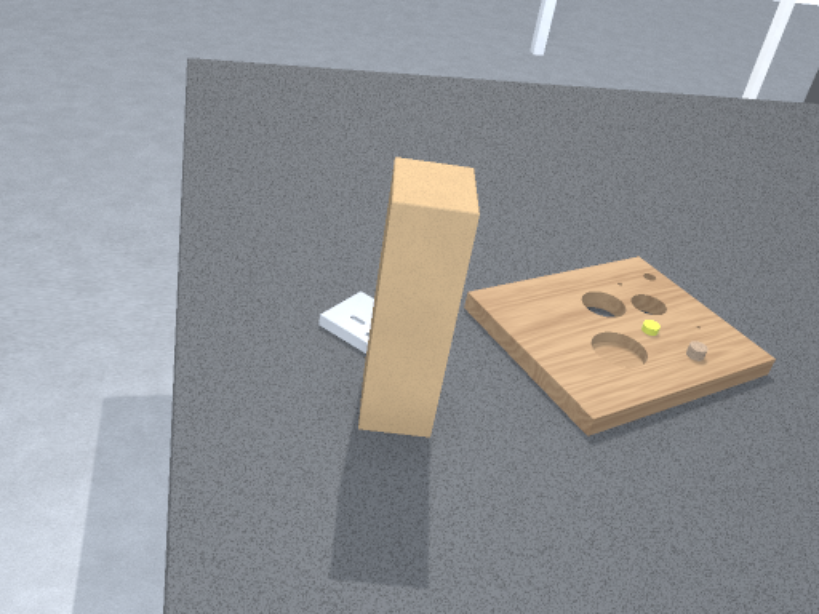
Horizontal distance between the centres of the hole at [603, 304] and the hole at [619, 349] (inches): 2.7
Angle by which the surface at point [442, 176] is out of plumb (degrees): 90
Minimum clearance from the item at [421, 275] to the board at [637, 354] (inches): 3.4
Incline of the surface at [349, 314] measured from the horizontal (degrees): 2
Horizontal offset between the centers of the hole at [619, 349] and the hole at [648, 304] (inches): 3.6
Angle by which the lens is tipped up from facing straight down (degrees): 56
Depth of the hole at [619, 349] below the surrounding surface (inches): 0.4
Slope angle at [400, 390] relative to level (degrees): 90
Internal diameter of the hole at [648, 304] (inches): 1.4
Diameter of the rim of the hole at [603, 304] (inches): 1.7
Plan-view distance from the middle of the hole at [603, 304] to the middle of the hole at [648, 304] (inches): 1.9
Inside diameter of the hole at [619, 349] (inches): 2.0
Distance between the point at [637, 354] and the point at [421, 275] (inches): 11.2
